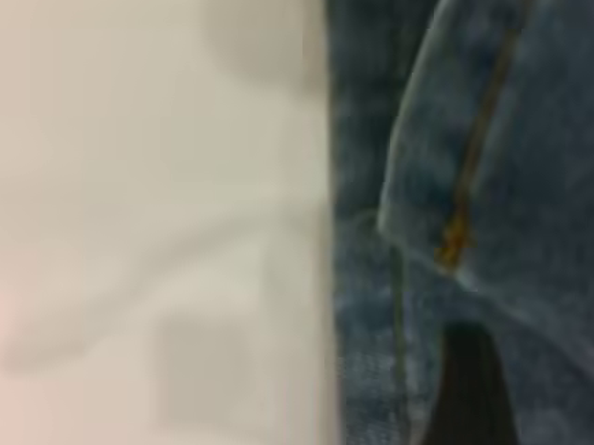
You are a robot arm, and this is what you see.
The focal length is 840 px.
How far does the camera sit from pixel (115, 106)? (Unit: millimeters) 162 mm
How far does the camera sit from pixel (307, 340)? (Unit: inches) 6.4 in
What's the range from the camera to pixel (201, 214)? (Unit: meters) 0.162 m
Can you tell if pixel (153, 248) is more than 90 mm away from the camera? Yes
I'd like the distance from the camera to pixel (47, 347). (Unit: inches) 6.4 in
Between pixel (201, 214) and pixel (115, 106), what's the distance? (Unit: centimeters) 2.6 cm
